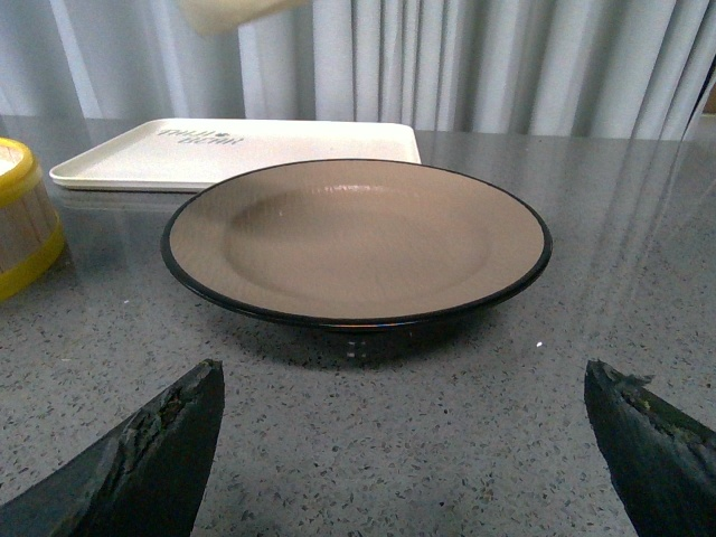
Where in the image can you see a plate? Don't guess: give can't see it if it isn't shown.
x=358, y=242
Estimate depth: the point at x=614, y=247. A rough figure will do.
It's about 350 mm away.
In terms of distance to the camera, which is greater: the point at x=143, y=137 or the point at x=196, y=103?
the point at x=196, y=103
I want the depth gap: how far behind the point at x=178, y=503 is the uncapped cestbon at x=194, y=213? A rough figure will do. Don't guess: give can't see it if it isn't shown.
can't see it
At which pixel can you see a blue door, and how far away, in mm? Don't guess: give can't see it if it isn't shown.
can't see it
